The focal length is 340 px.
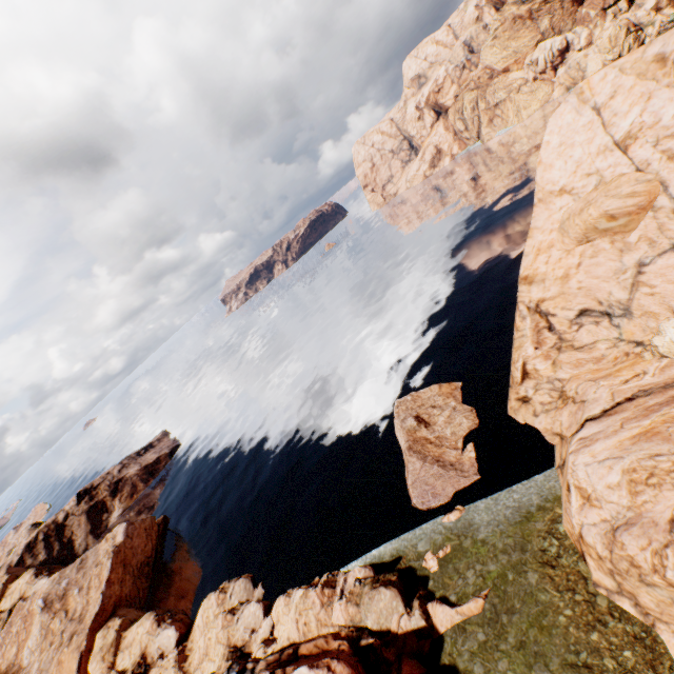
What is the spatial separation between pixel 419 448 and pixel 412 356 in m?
17.4

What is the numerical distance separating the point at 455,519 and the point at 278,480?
26929 millimetres

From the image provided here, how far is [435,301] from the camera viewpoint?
5519 cm

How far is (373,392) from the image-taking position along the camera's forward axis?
47438 millimetres

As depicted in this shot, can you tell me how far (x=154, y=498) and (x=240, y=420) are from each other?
2393 centimetres

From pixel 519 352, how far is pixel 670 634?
19.4 m

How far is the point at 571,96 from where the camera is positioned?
23.5m

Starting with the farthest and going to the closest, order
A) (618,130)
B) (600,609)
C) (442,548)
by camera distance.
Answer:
(442,548)
(618,130)
(600,609)

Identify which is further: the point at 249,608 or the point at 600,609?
the point at 249,608

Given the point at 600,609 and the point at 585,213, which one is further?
the point at 585,213

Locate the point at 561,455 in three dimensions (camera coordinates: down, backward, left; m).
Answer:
(8.59, -24.42, -16.29)

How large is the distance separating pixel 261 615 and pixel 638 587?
92.9ft

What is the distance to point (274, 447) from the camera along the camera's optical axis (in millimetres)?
54031

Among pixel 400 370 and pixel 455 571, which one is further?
pixel 400 370

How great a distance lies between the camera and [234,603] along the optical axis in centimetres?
3400

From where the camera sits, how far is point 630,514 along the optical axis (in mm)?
15766

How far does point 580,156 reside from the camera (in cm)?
2336

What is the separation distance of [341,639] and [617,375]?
2472 cm

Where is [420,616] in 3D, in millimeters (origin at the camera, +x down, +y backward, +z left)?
(17164, -20688, -5140)

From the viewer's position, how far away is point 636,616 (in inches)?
597

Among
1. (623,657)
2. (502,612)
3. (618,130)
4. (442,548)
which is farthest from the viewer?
(442,548)

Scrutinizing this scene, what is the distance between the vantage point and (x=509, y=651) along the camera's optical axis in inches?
670

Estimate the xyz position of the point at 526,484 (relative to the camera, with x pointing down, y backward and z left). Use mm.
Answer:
(11079, -25234, -14155)
